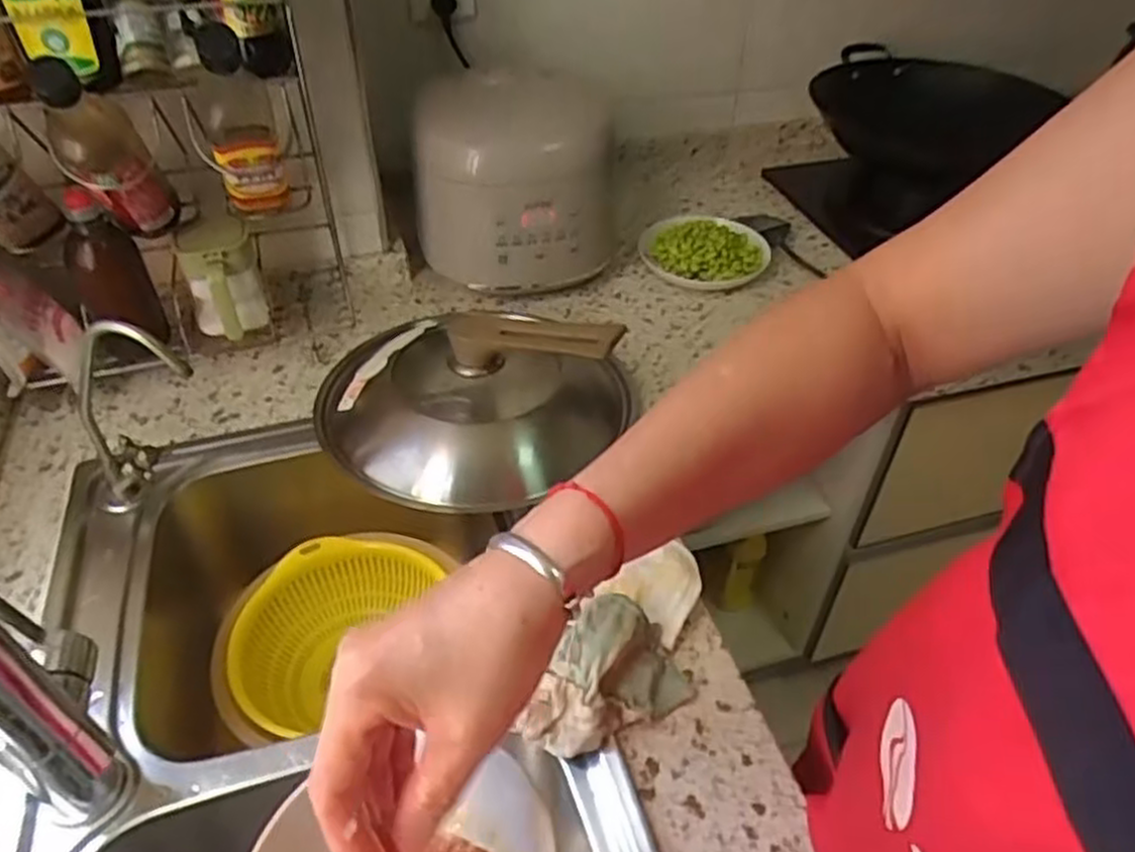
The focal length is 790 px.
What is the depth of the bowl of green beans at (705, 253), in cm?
104.1
